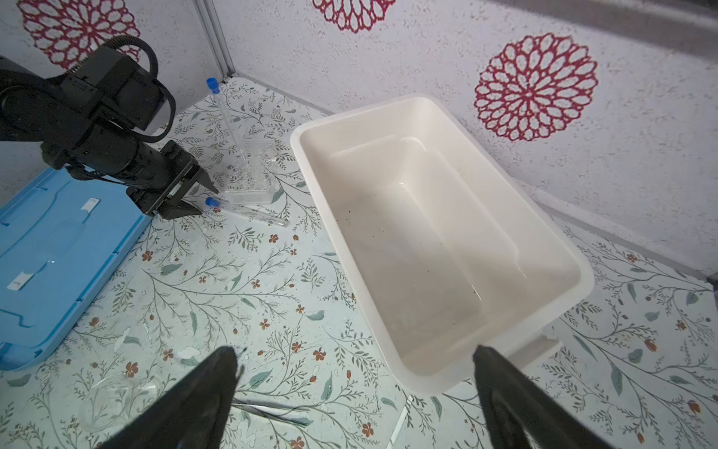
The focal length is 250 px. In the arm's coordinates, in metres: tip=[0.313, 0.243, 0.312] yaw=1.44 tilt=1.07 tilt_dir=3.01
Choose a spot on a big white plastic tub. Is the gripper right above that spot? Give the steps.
Big white plastic tub: at (465, 270)
Going straight down, the gripper lands at: (353, 389)
Error right in the image ≈ 0.190 m
Error up in the image ≈ 0.160 m
Image right, in the arm's axes = (cos(yaw), sin(yaw)) = (cos(1.44), sin(1.44)) = (0.130, 0.991)
Image up, in the arm's axes = (-sin(yaw), cos(yaw)) = (-0.991, 0.130)
Move = error right · image right + error up · image up = 0.190 · (0.130, 0.991) + 0.160 · (-0.991, 0.130) = (-0.134, 0.209) m
Target = tip + move = (0.313, 0.243) + (-0.134, 0.209) = (0.179, 0.452) m
Distance to move = √((-0.134)² + 0.209²) = 0.248 m
Lined up (within 0.02 m)? 0.248 ≥ 0.02, so no
